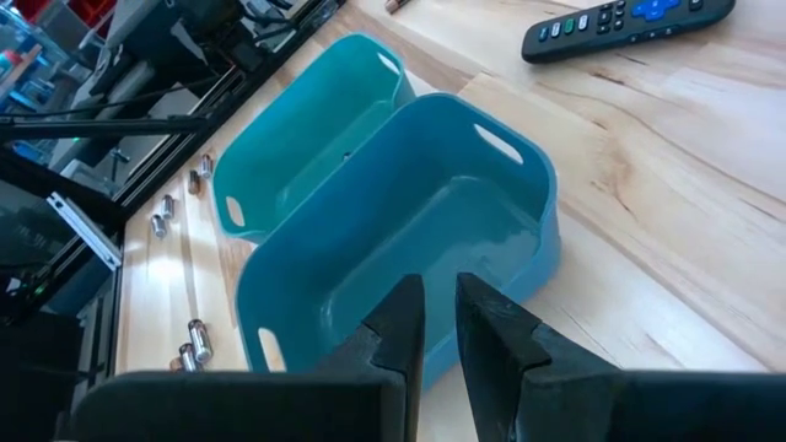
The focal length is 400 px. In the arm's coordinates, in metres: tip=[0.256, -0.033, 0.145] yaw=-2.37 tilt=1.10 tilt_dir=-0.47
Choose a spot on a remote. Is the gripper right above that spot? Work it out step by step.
Remote: pixel (618, 23)
Where the gripper would land: (571, 403)
Gap right in the image ≈ 0.103 m
Gap up in the image ≈ 0.245 m
Image right, in the arm's axes = (cos(yaw), sin(yaw)) = (cos(-2.37), sin(-2.37)) = (-0.717, -0.697)
Image up, in the arm's axes = (-sin(yaw), cos(yaw)) = (0.697, -0.717)
Move = gap right × image right + gap up × image up = 0.103 × (-0.717, -0.697) + 0.245 × (0.697, -0.717) = (0.097, -0.247) m
New position = tip + move = (0.256, -0.033) + (0.097, -0.247) = (0.353, -0.280) m
Distance to move = √(0.097² + (-0.247)²) = 0.265 m
Lined up (within 0.02 m)? 0.265 ≥ 0.02, so no
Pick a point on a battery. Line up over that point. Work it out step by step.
Battery: pixel (198, 330)
Where the gripper would land: (571, 403)
Gap right in the image ≈ -0.339 m
Gap up in the image ≈ 0.106 m
Image right, in the arm's axes = (cos(yaw), sin(yaw)) = (cos(-2.37), sin(-2.37)) = (-0.717, -0.697)
Image up, in the arm's axes = (-sin(yaw), cos(yaw)) = (0.697, -0.717)
Move = gap right × image right + gap up × image up = -0.339 × (-0.717, -0.697) + 0.106 × (0.697, -0.717) = (0.317, 0.160) m
New position = tip + move = (0.256, -0.033) + (0.317, 0.160) = (0.573, 0.127) m
Distance to move = √(0.317² + 0.160²) = 0.355 m
Lined up already (within 0.02 m)? 0.355 ≥ 0.02, so no
